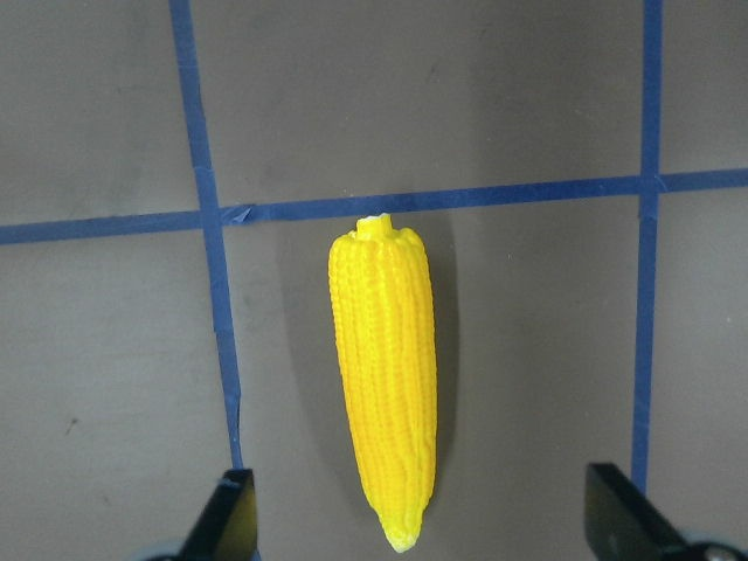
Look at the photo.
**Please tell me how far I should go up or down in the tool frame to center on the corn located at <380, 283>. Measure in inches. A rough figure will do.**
Up by 2 inches.

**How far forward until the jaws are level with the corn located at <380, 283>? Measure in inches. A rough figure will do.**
4 inches.

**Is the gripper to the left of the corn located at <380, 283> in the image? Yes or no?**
No.

